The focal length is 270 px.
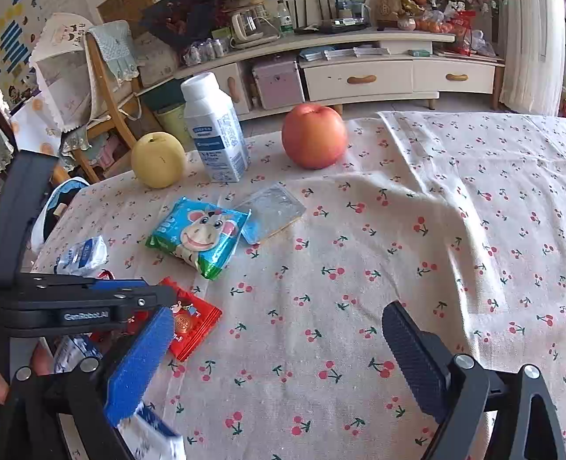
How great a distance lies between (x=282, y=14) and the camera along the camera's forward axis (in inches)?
42.97

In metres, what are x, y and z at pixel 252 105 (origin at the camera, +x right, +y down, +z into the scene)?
(-0.160, -0.657, 1.315)

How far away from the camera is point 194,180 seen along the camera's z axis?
35.7 cm

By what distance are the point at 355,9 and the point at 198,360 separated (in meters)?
1.61

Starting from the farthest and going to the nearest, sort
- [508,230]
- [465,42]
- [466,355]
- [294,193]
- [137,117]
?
[137,117] > [465,42] > [294,193] > [508,230] > [466,355]

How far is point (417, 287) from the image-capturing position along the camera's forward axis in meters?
0.19

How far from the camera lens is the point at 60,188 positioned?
485mm

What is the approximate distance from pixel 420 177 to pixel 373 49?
1.20 m

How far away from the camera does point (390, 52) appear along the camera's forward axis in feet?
3.44

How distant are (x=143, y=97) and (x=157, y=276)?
4.948 feet

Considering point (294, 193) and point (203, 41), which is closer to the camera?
point (294, 193)

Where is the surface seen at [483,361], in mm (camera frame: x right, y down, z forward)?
(126, 82, 120)

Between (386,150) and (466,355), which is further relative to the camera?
(386,150)

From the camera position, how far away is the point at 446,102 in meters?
1.19

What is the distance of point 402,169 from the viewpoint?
0.881ft

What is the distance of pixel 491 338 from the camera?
129mm

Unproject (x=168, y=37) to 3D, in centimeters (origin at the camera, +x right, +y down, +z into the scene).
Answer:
(-58.7, -99.8, 104.2)

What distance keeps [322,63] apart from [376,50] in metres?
0.28

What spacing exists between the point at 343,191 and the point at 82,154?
5.391 feet

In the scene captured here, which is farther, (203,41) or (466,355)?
(203,41)

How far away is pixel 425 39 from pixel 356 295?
1.38m

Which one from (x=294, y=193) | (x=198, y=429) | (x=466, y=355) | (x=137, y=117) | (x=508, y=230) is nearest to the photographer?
(x=466, y=355)

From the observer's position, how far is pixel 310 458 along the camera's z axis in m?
0.12
